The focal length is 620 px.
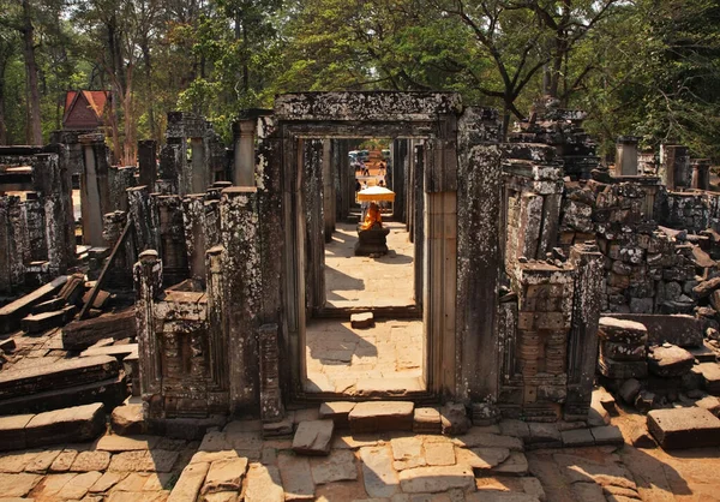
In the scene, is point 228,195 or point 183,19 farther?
point 183,19

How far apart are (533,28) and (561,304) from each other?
16005mm

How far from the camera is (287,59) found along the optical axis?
2336 cm

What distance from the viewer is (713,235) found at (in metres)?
14.5

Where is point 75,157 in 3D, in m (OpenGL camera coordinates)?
(-8.24, 2.69, -17.86)

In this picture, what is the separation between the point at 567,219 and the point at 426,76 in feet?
46.0

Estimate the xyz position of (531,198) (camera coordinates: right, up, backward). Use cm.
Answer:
(260, 79, -940)

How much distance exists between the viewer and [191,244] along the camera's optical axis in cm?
864

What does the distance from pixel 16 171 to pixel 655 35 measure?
2037cm

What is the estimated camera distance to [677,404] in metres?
7.37

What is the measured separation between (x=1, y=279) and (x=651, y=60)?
2042 cm

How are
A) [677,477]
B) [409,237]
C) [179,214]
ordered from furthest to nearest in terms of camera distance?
[409,237] > [179,214] > [677,477]

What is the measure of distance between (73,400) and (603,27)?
63.4ft

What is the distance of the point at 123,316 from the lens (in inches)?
374

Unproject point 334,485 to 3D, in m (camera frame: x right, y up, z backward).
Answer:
(-0.23, -2.11, -5.54)

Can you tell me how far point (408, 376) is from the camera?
23.4ft

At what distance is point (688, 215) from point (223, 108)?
1446 centimetres

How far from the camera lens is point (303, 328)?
267 inches

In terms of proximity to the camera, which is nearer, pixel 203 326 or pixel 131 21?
pixel 203 326

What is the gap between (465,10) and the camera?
21188mm

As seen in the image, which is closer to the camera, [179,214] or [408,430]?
[408,430]

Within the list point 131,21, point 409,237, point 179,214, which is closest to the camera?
point 179,214

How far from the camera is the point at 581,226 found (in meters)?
10.6
